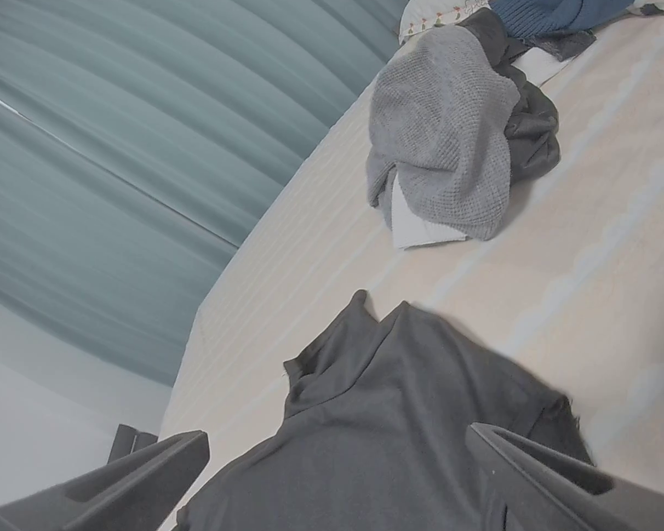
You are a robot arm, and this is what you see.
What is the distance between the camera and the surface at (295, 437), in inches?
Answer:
about 10.1 inches
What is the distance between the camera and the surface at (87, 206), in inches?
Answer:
about 52.5 inches
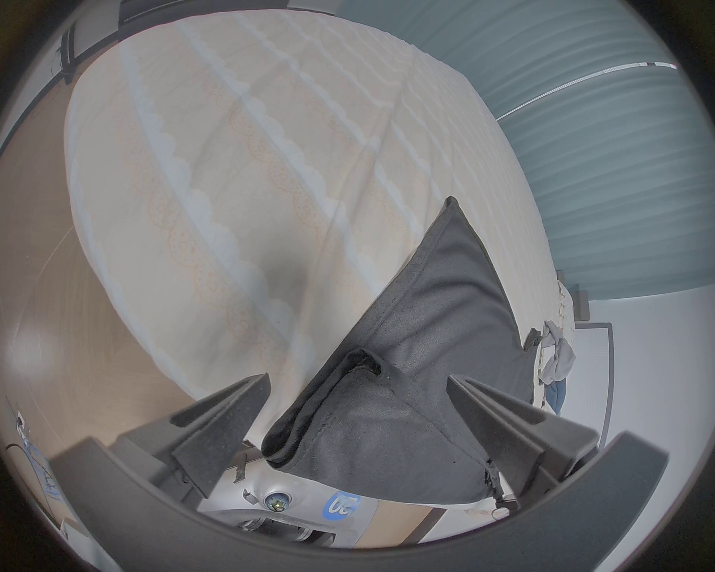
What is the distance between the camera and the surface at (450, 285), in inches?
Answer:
about 7.7 inches
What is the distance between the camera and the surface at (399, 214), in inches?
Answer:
about 6.8 inches
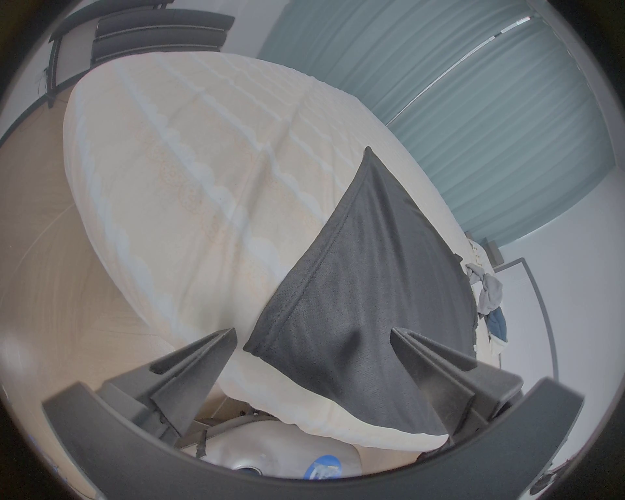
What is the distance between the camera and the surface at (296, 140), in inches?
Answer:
about 7.9 inches
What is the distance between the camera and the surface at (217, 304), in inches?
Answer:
about 3.5 inches
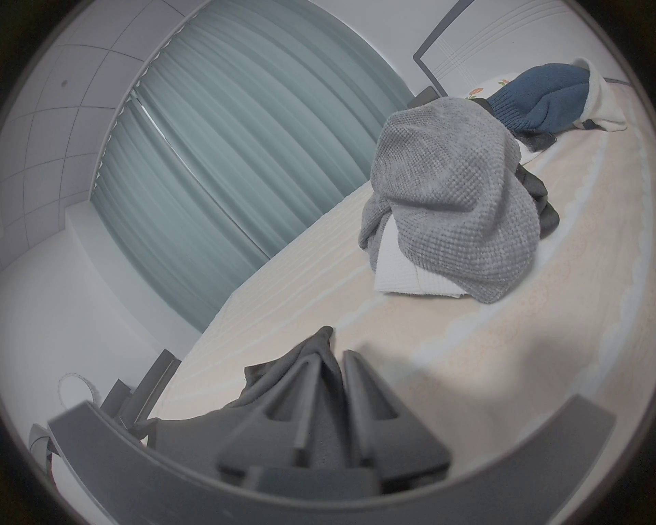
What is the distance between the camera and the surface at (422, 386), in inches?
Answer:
about 3.2 inches
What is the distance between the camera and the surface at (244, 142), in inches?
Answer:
about 44.1 inches
